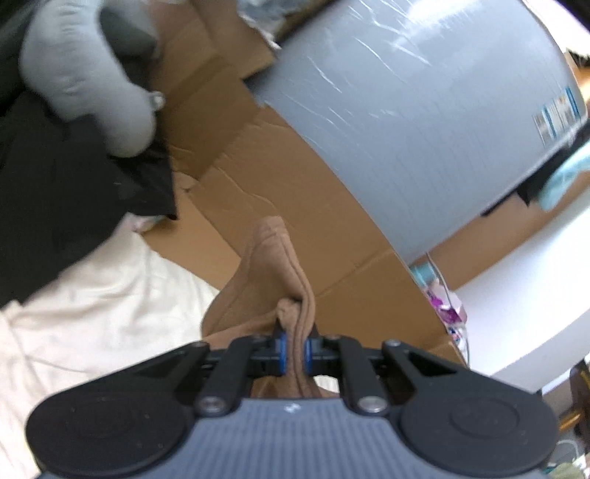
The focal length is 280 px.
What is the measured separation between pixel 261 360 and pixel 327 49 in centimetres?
41.0

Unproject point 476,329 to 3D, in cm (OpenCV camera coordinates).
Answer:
(47.5, 19.5, 57.1)

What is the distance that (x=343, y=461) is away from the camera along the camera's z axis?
4.1 centimetres

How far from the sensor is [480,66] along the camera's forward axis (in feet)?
0.85

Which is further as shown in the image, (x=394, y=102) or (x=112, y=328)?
(x=394, y=102)

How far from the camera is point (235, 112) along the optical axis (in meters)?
0.36

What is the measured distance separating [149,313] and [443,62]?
512 millimetres

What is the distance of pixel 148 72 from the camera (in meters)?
0.33

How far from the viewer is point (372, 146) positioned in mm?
361

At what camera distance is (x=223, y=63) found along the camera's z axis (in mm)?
317

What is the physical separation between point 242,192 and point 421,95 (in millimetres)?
315

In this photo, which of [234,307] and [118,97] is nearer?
[234,307]

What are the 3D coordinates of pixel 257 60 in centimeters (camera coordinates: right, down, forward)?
(-5.1, -27.2, 31.0)

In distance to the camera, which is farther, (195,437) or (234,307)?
(234,307)

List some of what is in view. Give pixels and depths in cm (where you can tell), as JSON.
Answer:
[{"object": "brown cloth", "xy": [275, 269]}, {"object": "large grey roll", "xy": [424, 111], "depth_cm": 31.8}, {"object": "cream sheet", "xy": [92, 295], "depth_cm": 21.5}]

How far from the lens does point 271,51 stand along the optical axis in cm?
30.4

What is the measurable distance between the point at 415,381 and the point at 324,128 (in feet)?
1.22

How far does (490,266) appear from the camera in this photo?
2.077 ft
